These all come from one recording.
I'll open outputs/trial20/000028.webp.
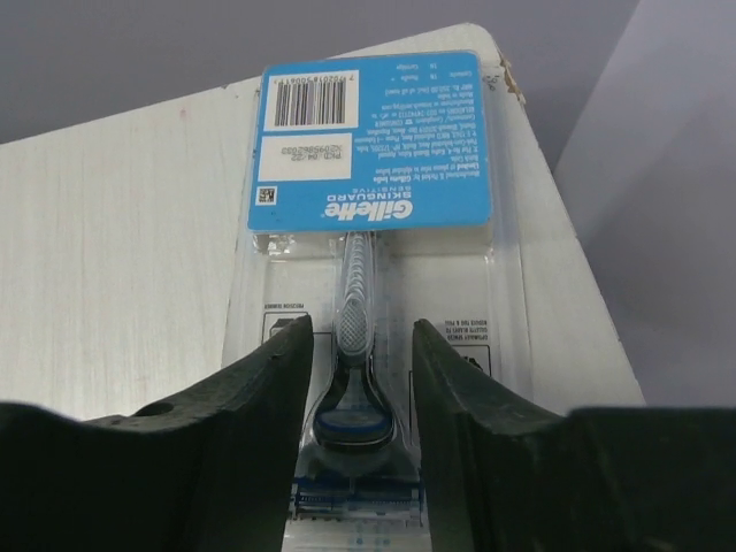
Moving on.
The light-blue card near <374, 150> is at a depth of 15 centimetres.
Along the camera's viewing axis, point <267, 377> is 9 centimetres out.
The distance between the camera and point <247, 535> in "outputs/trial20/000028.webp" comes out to 8 centimetres.
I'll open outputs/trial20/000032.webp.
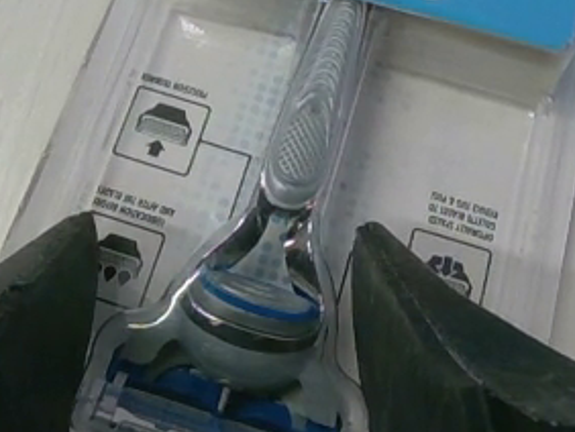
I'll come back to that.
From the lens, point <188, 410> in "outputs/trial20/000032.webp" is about 14 centimetres away.
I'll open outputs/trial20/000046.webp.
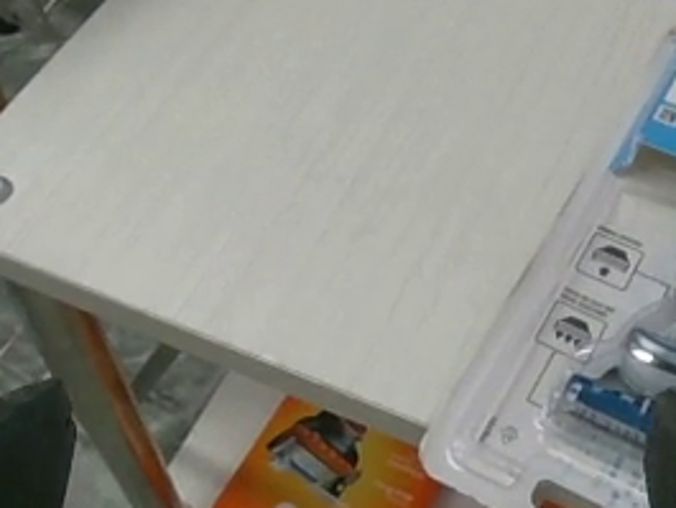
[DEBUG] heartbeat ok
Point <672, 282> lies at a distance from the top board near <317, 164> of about 12 centimetres.
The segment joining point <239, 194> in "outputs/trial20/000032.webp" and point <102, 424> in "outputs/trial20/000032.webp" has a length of 5 centimetres.
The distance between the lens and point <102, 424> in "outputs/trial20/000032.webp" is 14 centimetres.
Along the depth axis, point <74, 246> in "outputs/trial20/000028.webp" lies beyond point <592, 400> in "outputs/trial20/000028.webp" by 4 centimetres.
